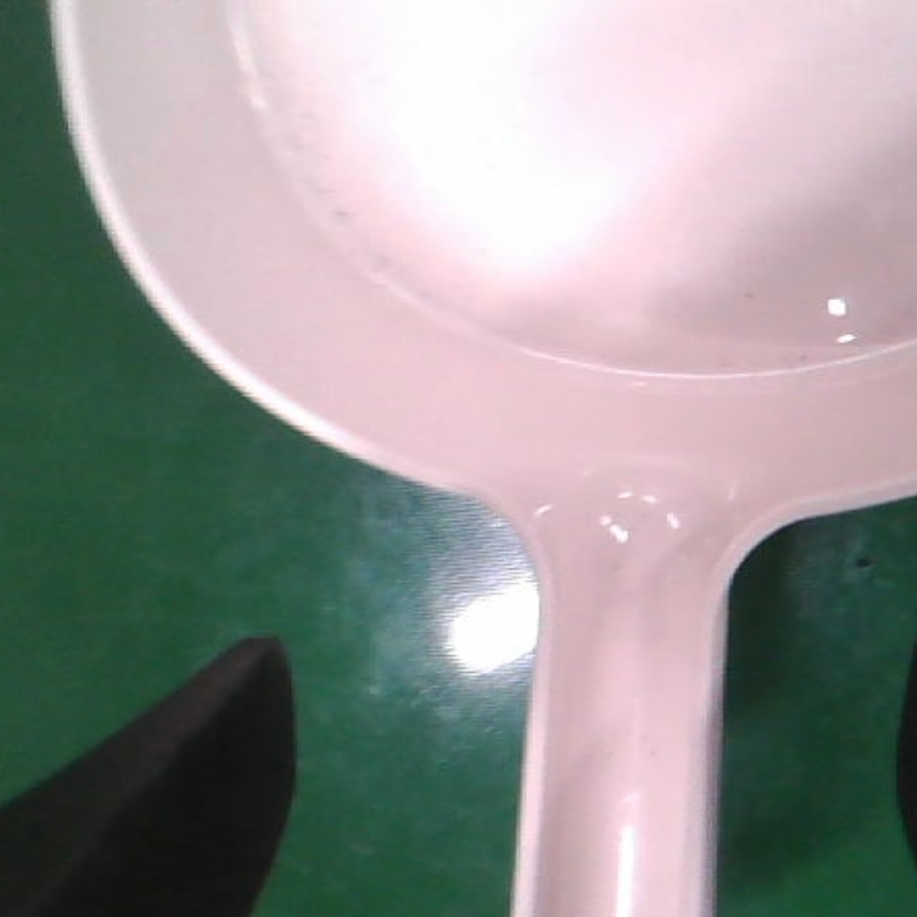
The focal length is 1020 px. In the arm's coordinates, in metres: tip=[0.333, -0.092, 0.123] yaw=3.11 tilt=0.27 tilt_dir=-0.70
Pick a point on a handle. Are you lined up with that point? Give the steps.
Handle: at (622, 748)
Going straight down, the gripper lands at: (648, 606)
Offset right in the picture: about -0.002 m
Offset up in the picture: about -0.021 m
Picture right, in the arm's axes = (cos(yaw), sin(yaw)) = (cos(3.11), sin(3.11)) = (-1.000, 0.032)
Picture up, in the arm's axes = (-sin(yaw), cos(yaw)) = (-0.032, -1.000)
Move = offset right * picture right + offset up * picture up = -0.002 * (-1.000, 0.032) + (-0.021) * (-0.032, -1.000) = (0.003, 0.021) m
Target = tip + move = (0.333, -0.092) + (0.003, 0.021) = (0.336, -0.071) m
Length of the move = sqrt(0.003^2 + 0.021^2) = 0.021 m
Lined up (within 0.02 m)? 0.021 >= 0.02, so no
